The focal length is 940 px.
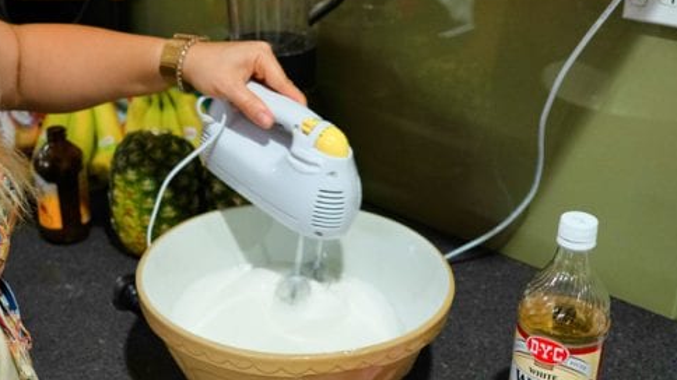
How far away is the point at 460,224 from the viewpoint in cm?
130

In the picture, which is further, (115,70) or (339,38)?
(339,38)

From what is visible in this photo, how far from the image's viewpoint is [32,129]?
1406 millimetres

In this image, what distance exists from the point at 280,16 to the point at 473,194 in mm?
359

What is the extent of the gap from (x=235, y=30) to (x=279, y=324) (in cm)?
50

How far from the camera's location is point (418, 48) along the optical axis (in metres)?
1.23

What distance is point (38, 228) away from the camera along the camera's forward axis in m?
1.30

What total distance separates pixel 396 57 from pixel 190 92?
0.31 meters

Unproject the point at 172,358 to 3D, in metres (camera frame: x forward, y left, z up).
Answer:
(1.03, 0.18, -0.19)

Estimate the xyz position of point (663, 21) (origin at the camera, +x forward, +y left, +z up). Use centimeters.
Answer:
(104, -33, 18)

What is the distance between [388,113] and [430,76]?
93mm

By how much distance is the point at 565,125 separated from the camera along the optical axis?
115cm

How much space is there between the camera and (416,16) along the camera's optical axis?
1214 millimetres

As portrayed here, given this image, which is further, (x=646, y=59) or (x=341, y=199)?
(x=646, y=59)

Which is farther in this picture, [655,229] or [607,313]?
[655,229]

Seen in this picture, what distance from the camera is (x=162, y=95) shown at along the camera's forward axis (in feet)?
4.31

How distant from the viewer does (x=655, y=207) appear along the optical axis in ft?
3.70

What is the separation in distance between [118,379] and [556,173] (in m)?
0.58

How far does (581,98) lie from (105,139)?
0.66m

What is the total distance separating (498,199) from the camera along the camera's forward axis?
1.24 m

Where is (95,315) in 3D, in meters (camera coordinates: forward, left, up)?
(1.12, 0.29, -0.15)

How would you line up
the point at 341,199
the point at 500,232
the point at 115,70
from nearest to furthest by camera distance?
the point at 341,199 → the point at 115,70 → the point at 500,232

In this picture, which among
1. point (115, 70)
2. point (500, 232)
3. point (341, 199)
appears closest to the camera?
point (341, 199)
